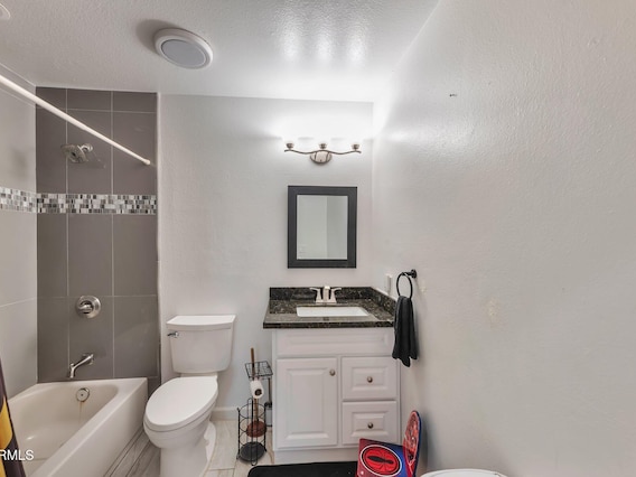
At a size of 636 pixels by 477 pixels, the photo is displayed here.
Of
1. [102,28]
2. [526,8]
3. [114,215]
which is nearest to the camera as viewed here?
[526,8]

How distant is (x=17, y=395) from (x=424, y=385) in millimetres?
2492

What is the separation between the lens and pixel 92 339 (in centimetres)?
185

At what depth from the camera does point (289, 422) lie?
154 centimetres

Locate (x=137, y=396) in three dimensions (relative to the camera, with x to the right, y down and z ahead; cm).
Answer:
(-125, 109, 177)

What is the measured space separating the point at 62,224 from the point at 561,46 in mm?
2728

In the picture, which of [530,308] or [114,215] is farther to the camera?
[114,215]

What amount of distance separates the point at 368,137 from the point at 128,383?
101 inches

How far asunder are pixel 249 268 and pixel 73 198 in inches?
52.7

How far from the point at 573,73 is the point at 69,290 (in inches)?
109

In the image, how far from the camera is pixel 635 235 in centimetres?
52

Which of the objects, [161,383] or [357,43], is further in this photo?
[161,383]

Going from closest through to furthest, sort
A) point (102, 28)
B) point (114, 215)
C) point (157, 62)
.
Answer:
point (102, 28) < point (157, 62) < point (114, 215)

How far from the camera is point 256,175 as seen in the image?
2026mm

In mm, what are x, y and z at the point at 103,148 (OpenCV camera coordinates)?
(-1557, -653, 1850)

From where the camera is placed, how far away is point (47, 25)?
1.27 m

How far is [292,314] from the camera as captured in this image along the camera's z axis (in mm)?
1752

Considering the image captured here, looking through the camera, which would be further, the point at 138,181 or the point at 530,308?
the point at 138,181

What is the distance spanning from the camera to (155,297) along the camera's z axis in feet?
6.28

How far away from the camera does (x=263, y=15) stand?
1.24 metres

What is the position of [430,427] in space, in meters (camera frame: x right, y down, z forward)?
(0.54, 0.92, 1.29)

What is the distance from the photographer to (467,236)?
1018mm

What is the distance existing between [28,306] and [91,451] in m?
1.12
